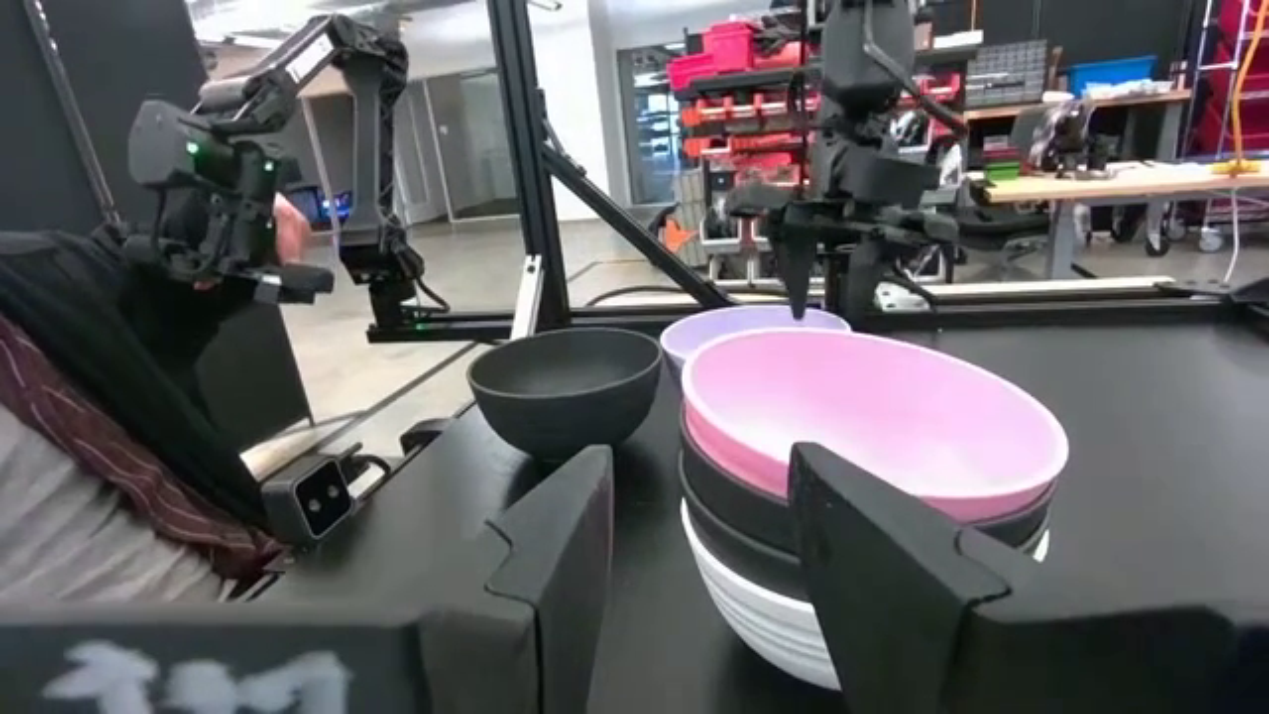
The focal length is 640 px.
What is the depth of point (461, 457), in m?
0.519
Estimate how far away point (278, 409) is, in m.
2.715
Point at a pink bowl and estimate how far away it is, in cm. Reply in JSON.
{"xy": [936, 425], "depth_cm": 30.0}
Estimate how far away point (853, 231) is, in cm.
51.5
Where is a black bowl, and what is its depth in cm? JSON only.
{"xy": [597, 363], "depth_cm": 54.5}
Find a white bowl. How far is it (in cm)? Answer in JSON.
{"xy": [768, 617], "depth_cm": 23.5}
